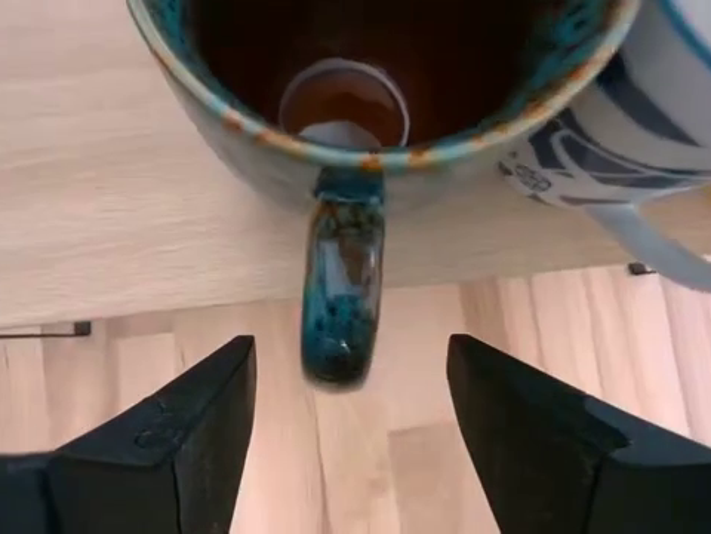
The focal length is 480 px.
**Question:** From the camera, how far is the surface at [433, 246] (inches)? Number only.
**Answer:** 7.9

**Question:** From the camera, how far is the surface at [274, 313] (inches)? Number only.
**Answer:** 13.2

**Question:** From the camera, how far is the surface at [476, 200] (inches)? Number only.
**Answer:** 8.1

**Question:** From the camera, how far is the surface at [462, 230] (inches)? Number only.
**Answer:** 8.0

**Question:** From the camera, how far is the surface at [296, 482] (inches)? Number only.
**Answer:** 12.7

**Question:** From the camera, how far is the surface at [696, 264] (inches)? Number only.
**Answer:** 5.7

